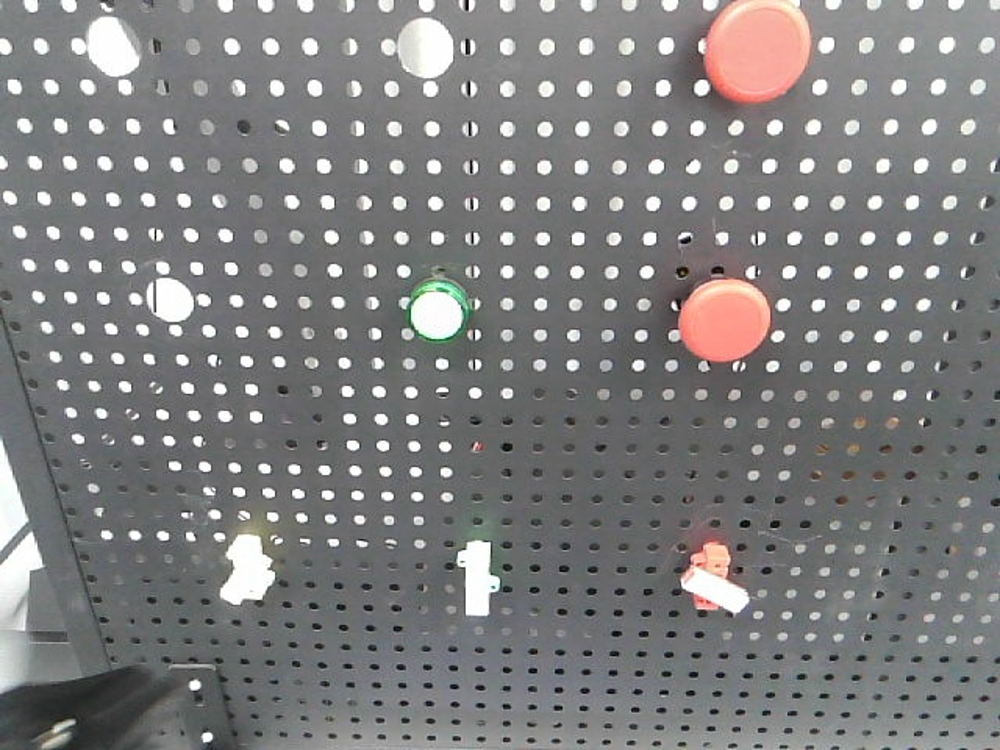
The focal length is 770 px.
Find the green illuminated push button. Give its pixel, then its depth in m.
(438, 310), 0.346 m
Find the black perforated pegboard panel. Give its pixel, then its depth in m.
(402, 374), 0.374 m
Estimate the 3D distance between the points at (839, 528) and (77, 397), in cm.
40.4
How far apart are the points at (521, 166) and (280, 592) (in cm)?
27.7
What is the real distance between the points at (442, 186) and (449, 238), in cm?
2.3
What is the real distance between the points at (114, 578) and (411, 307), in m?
0.26
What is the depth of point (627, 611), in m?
0.44
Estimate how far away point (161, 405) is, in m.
0.39
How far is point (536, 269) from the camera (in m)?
0.35
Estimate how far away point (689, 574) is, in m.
0.41
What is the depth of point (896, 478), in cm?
39.8
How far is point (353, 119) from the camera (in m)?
0.32
